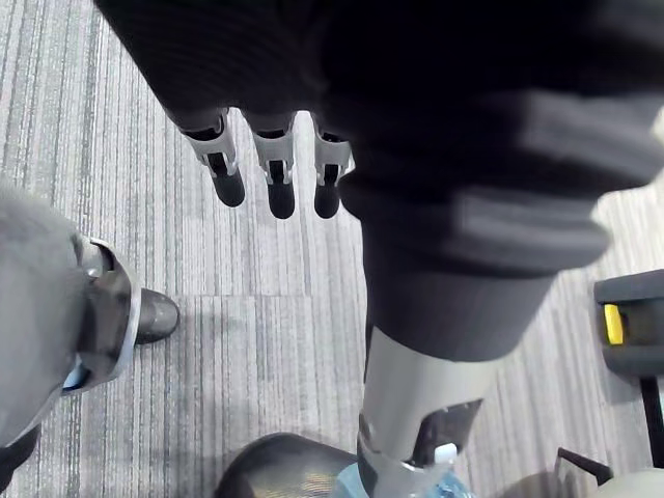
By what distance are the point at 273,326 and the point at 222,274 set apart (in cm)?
11.4

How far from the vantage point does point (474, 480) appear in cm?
61.4

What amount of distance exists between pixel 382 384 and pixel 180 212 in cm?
47.9

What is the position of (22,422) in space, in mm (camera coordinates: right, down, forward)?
(-142, 74, 139)

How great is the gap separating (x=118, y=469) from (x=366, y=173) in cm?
52.3

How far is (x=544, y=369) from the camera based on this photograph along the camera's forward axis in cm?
80.4

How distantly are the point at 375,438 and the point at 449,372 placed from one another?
36mm

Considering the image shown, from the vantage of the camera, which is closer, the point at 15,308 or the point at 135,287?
the point at 15,308

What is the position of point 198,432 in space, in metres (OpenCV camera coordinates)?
(-0.196, 0.243, 0.442)

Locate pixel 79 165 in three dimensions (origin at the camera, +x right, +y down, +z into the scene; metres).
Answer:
(-0.360, -0.128, 0.438)

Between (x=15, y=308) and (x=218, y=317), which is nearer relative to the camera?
(x=15, y=308)

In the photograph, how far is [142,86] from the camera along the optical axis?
1.615ft

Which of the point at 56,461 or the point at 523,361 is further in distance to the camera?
the point at 523,361

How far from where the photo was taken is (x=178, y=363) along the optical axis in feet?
1.457

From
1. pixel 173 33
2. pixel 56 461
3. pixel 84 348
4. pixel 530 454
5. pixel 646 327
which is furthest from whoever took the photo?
pixel 646 327

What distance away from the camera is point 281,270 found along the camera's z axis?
20.71 inches

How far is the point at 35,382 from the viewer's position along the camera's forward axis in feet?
0.464

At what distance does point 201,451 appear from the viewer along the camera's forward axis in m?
0.439

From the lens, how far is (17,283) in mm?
129

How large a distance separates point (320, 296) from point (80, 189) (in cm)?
37.6

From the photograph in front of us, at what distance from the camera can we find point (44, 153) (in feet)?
1.392

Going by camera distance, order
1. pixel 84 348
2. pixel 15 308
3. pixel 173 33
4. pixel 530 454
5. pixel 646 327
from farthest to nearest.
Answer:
pixel 646 327 → pixel 530 454 → pixel 84 348 → pixel 15 308 → pixel 173 33

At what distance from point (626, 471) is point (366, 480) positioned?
135.2cm
